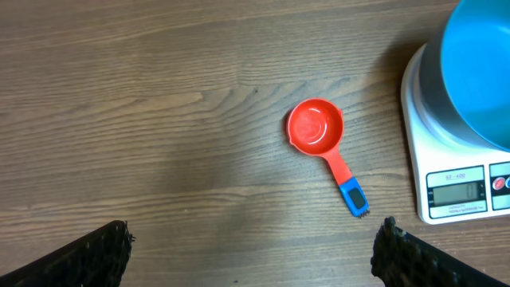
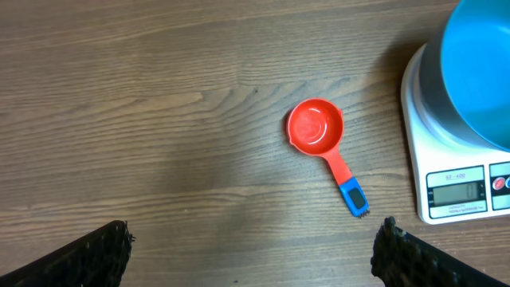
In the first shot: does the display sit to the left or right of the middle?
right
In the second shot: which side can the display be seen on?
right
